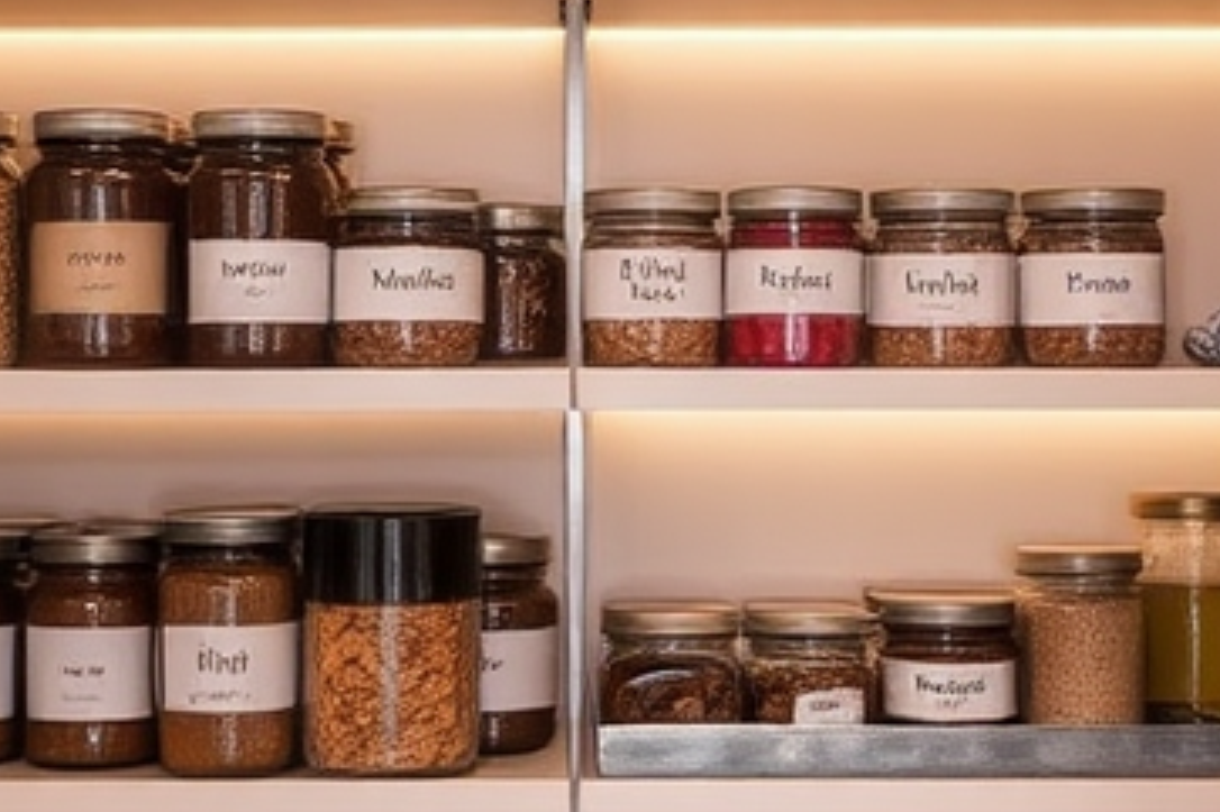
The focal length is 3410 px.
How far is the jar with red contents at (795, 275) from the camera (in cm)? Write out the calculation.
Endpoints: (795, 182), (795, 368)
Real size ≈ 10.6 cm
Size in pixels = 368 − 182 = 186 px
Depth = focal length × real size ÷ size in pixels = 3410 × 10.6 ÷ 186 = 194.3 cm
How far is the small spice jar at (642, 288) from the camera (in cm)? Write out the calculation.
Endpoints: (651, 187), (651, 369)
Real size ≈ 10.4 cm
Size in pixels = 369 − 187 = 182 px
Depth = focal length × real size ÷ size in pixels = 3410 × 10.4 ÷ 182 = 194.9 cm
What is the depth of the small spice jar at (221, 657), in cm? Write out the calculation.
Endpoints: (229, 510), (229, 774)
Real size ≈ 15.0 cm
Size in pixels = 774 − 510 = 264 px
Depth = focal length × real size ÷ size in pixels = 3410 × 15.0 ÷ 264 = 193.8 cm
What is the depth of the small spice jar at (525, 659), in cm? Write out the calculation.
Endpoints: (521, 536), (520, 755)
Real size ≈ 12.9 cm
Size in pixels = √((521 − 520)² + (755 − 536)²) = 219 px
Depth = focal length × real size ÷ size in pixels = 3410 × 12.9 ÷ 219 = 200.9 cm
